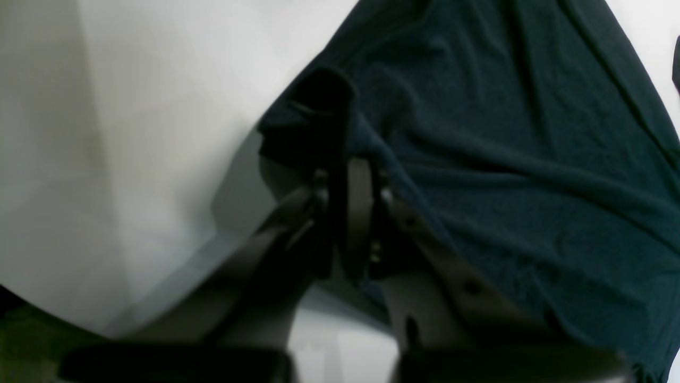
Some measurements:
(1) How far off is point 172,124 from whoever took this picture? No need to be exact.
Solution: Around 17 centimetres.
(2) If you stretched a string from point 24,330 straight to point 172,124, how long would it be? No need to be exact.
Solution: Around 14 centimetres.
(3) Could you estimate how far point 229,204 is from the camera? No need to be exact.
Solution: Around 18 centimetres.
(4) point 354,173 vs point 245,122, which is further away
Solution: Point 245,122.
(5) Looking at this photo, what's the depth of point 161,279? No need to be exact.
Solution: Around 18 centimetres.
